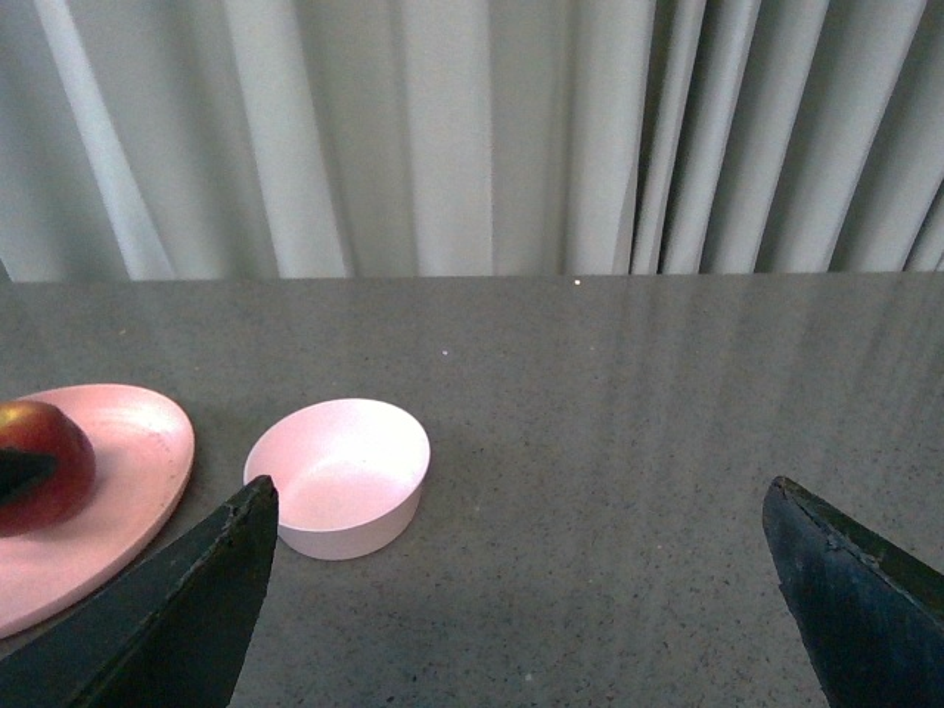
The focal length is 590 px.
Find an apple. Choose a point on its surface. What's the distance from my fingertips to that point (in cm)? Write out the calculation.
Where the fingertips would meet: pixel (518, 493), depth ≈ 10.0 cm
Apple: pixel (47, 456), depth ≈ 37.4 cm
Ahead = object depth − fingertip depth = 37.4 − 10.0 = 27.4 cm
Right of the fingertips ≈ -28.1 cm
Down from the fingertips ≈ 3.9 cm
Total distance = √(ahead² + right² + down²) = √(27.4² + (-28.1)² + 3.9²) = 39.4 cm
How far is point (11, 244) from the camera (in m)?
0.718
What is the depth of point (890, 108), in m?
0.616
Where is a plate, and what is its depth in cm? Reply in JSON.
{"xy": [139, 431], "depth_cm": 47.9}
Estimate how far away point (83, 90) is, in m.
0.604
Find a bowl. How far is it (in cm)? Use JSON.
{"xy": [345, 460], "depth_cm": 45.0}
